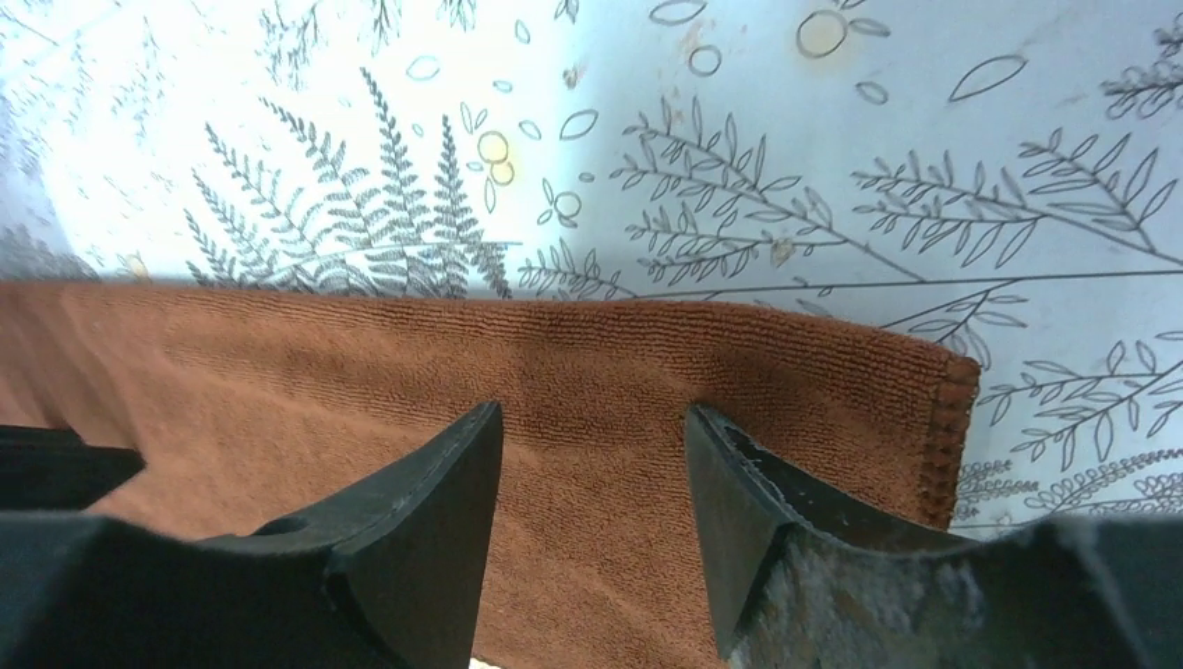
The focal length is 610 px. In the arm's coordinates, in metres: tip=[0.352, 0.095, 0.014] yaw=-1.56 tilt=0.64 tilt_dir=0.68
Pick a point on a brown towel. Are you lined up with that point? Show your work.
Brown towel: pixel (272, 390)
Going straight down, the gripper lands at: (609, 395)
Offset right in the picture ≈ -0.133 m
Offset up in the picture ≈ -0.027 m
Picture right, in the arm's axes = (cos(yaw), sin(yaw)) = (cos(-1.56), sin(-1.56)) = (0.011, -1.000)
Picture up, in the arm's axes = (-sin(yaw), cos(yaw)) = (1.000, 0.011)
Move = offset right × picture right + offset up × picture up = -0.133 × (0.011, -1.000) + (-0.027) × (1.000, 0.011) = (-0.028, 0.133) m
Goal = tip + move = (0.352, 0.095) + (-0.028, 0.133) = (0.324, 0.228) m
Length of the move = √((-0.028)² + 0.133²) = 0.136 m
Lined up (within 0.02 m)? 0.136 ≥ 0.02, so no
